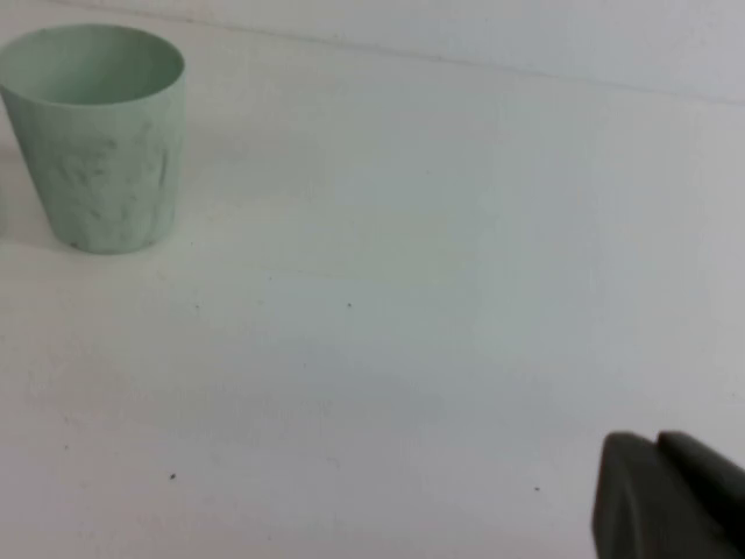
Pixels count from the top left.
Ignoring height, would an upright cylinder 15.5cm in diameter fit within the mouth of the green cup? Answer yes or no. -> no
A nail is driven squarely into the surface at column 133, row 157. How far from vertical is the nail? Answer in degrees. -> 81°
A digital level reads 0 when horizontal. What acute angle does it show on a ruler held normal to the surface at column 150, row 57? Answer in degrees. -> 15°
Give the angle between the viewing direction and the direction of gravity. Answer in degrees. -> 49°
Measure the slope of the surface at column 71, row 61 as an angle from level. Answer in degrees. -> 80°
